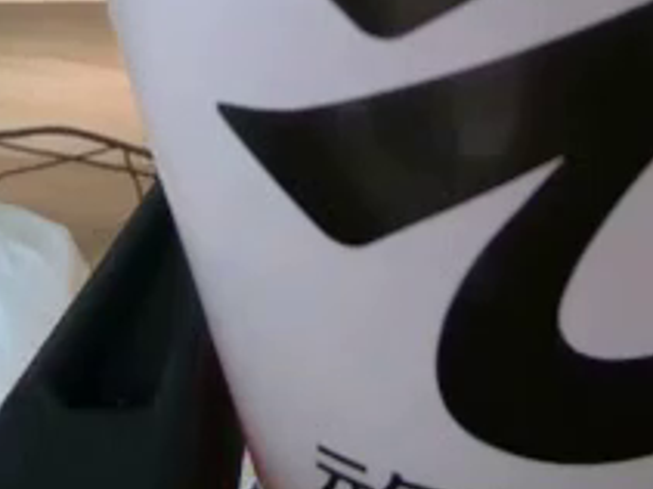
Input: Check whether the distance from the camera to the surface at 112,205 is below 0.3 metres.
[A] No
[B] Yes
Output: [A]
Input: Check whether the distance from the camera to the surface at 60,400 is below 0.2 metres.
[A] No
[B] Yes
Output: [B]
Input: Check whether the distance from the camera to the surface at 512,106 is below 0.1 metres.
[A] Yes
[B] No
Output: [A]
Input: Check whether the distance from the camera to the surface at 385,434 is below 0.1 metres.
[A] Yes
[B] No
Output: [A]
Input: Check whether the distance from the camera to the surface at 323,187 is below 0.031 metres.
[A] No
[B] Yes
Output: [A]
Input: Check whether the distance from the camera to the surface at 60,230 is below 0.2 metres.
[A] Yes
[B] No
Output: [B]
